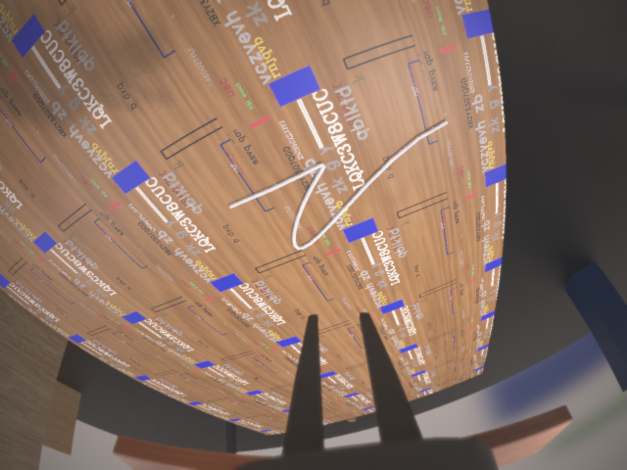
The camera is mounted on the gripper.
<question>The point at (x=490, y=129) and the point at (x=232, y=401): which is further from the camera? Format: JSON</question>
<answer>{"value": "point at (x=232, y=401)"}</answer>
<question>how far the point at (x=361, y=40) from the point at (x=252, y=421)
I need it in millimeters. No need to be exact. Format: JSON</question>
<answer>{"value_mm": 838}</answer>
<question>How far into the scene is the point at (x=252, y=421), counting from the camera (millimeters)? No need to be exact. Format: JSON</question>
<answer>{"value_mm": 716}</answer>
